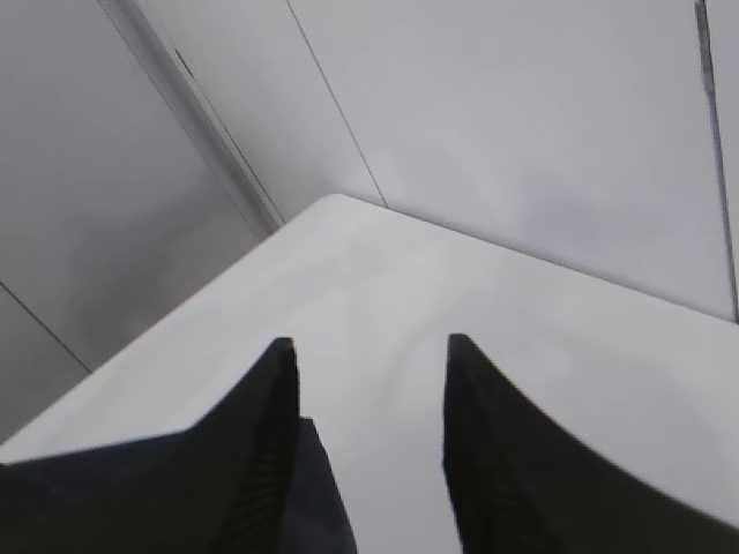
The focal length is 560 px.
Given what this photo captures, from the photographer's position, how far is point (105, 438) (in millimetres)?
582

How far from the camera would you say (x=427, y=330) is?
0.49 m

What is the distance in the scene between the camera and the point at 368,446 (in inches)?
16.82

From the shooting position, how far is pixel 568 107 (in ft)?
1.20

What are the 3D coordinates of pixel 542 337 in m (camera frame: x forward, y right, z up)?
(0.433, 0.130, -0.062)

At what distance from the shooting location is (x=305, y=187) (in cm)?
85.3

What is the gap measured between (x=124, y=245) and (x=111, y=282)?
0.214 ft

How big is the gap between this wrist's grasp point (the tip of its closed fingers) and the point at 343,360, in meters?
0.40

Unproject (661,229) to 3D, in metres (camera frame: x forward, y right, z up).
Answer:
(0.372, 0.188, 0.017)

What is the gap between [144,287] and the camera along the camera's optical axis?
0.98 meters

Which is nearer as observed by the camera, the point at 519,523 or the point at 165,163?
the point at 519,523

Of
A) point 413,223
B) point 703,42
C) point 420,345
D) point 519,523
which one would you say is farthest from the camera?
point 413,223

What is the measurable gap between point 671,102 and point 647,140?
3.1 cm

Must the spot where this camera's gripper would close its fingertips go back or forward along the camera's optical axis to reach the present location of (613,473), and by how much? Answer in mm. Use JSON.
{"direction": "back", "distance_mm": 50}

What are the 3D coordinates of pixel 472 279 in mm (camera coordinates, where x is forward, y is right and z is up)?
(520, 92, -22)

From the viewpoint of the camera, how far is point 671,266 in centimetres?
38.8

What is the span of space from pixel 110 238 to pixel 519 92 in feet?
2.48

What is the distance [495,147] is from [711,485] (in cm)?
26.6

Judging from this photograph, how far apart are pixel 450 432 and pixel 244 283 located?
0.63 metres

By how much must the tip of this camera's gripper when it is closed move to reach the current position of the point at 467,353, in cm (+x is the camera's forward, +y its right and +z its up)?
(-1.5, 1.9, 0.7)

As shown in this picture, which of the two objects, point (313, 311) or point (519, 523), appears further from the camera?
point (313, 311)

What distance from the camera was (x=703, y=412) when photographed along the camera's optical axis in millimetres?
337

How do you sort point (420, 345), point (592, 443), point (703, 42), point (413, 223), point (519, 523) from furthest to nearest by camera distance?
1. point (413, 223)
2. point (420, 345)
3. point (592, 443)
4. point (703, 42)
5. point (519, 523)

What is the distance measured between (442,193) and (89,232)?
2.042 feet

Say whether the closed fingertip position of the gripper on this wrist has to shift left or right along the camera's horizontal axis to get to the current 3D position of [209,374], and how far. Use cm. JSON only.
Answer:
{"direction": "left", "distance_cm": 16.8}

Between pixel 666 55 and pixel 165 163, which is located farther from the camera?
pixel 165 163

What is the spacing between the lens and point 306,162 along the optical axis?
30.72 inches
